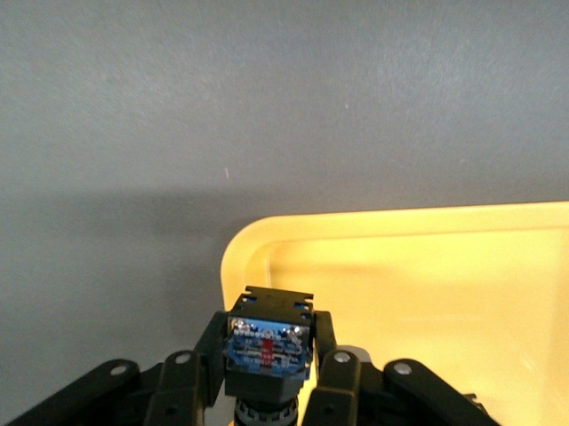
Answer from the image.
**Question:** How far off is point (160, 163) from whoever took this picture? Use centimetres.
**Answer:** 22 cm

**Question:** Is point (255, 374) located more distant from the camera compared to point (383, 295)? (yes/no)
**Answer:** no

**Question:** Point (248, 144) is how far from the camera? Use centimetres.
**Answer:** 22 cm

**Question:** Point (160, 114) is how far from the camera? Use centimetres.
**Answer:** 22 cm

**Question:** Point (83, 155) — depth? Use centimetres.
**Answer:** 23 cm

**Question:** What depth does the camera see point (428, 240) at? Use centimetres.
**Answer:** 22 cm

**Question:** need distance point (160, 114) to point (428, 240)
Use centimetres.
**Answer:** 19 cm

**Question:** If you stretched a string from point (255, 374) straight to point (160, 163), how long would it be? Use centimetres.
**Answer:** 15 cm

